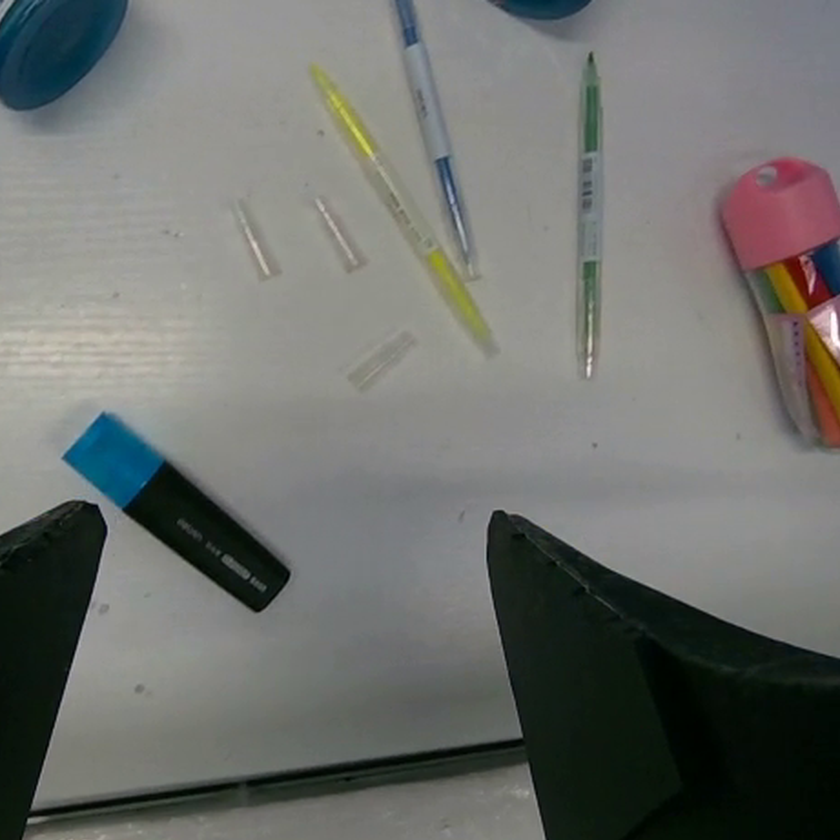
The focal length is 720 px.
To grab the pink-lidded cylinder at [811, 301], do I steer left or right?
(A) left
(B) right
(B)
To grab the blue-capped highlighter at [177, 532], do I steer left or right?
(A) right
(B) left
(B)
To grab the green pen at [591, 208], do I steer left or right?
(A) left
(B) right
(B)
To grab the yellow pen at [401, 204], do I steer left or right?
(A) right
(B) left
(A)
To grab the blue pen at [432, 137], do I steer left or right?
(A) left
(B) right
(B)
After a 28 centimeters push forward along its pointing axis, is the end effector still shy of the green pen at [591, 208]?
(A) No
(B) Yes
(A)
